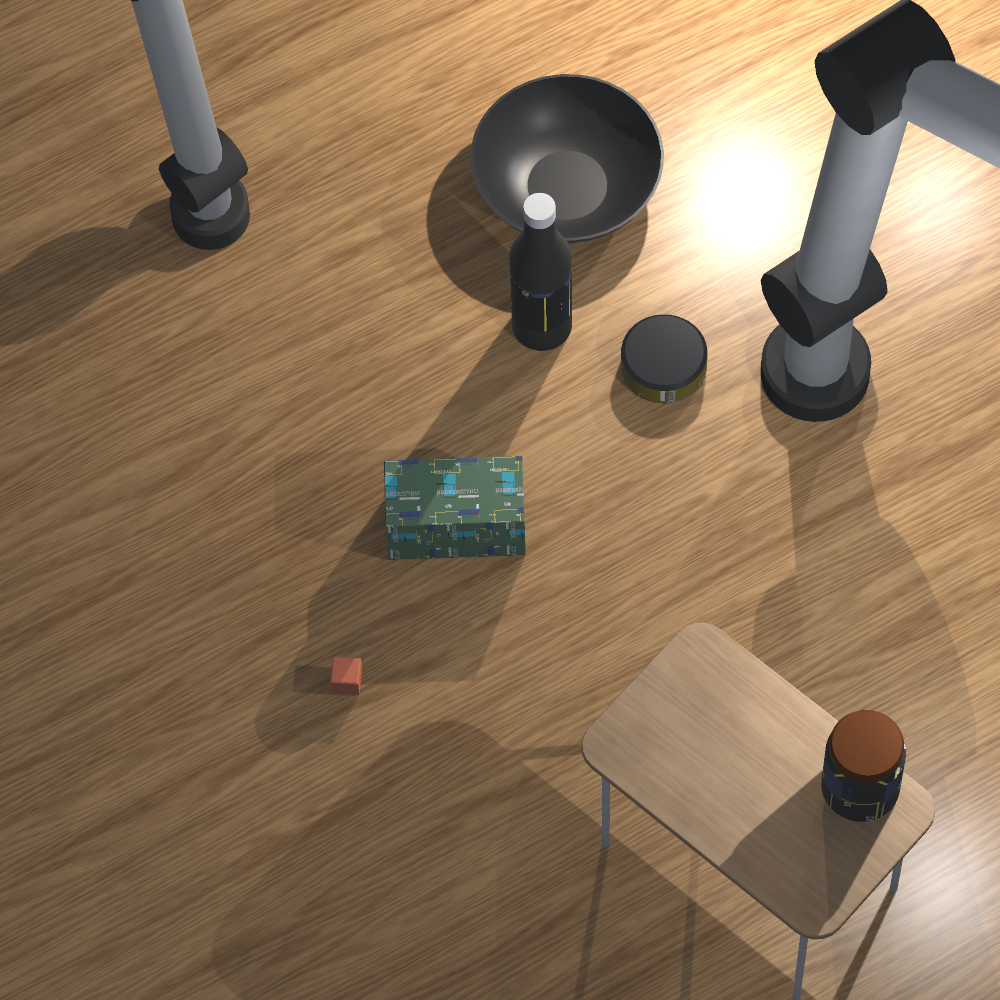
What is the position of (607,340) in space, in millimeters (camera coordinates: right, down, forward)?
(107, -158, 4131)

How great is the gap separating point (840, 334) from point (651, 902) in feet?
1.883

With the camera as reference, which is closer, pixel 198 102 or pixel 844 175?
pixel 844 175

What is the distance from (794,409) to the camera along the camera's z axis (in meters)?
4.069

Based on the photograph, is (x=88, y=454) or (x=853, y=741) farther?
(x=88, y=454)

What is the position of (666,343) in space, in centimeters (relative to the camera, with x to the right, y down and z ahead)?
(16.3, -15.4, 408.9)

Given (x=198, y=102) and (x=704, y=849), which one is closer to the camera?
(x=704, y=849)

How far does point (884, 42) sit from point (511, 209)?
759mm

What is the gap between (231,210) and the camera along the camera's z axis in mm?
4166

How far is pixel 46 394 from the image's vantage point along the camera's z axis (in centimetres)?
411.7

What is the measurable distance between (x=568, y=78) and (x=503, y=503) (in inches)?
19.32

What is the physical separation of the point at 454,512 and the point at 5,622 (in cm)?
44.7

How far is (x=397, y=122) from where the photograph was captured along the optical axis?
4248 mm

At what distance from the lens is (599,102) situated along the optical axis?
421.1 centimetres

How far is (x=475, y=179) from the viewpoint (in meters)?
4.148

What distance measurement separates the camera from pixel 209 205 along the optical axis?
13.571 ft

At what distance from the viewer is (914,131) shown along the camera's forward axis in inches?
166.61

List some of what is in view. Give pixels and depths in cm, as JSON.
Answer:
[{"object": "can", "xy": [664, 358], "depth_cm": 408.1}, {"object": "block", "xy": [346, 675], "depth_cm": 394.6}]
